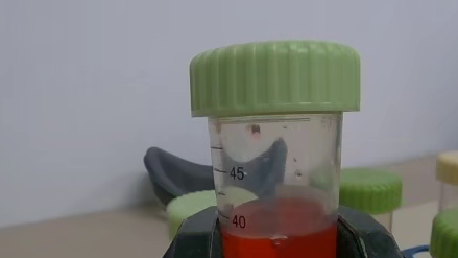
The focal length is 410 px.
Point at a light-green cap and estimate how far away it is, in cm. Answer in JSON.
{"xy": [275, 76], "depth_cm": 6.7}
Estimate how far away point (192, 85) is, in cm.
7.8
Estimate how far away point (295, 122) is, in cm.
7.1
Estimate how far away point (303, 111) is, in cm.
6.9
